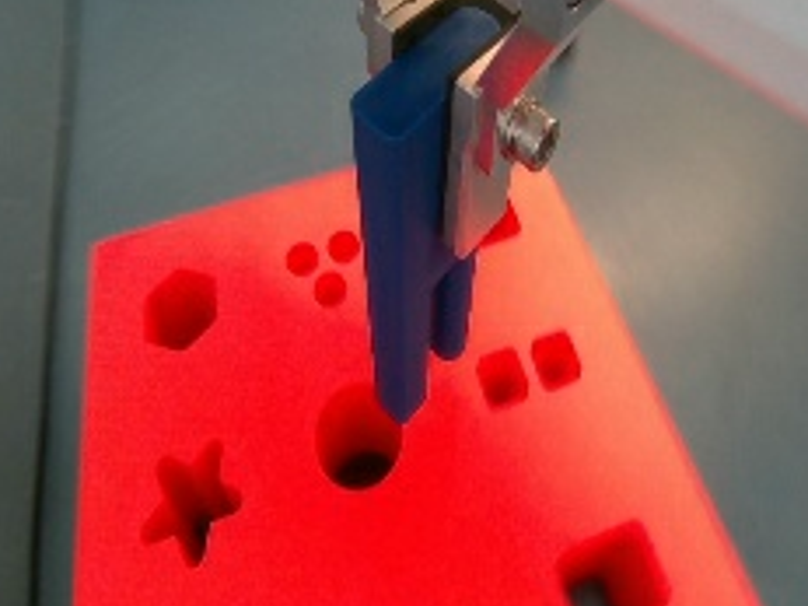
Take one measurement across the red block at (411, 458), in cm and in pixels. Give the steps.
Physical span: about 23.7 cm
Edges: (85, 458), (687, 458)
Span in the image = 687 - 85 = 602 px
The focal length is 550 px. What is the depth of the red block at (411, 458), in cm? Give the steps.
Distance = focal length * physical span / span in the image = 550 * 23.7 / 602 = 21.7 cm
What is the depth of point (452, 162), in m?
0.13
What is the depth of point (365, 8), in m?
0.13
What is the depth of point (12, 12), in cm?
37.8
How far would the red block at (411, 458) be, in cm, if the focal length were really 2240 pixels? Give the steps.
Distance = focal length * physical span / span in the image = 2240 * 23.7 / 602 = 88.2 cm
